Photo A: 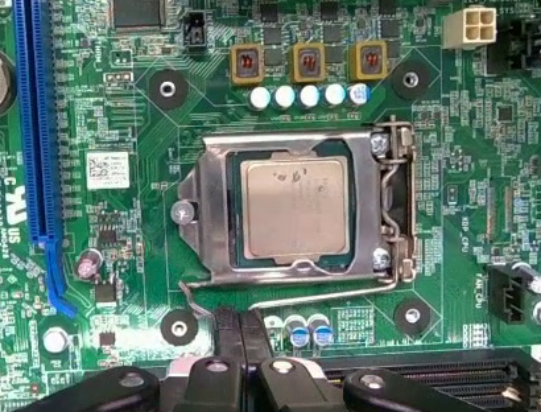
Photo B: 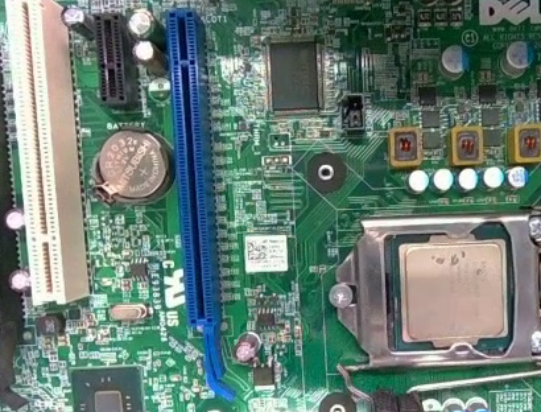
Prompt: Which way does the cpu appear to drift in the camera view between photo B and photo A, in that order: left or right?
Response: left

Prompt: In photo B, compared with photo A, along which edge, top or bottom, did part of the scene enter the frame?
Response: top

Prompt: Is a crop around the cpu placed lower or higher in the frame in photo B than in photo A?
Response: lower

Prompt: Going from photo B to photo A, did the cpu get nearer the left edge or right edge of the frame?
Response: left edge

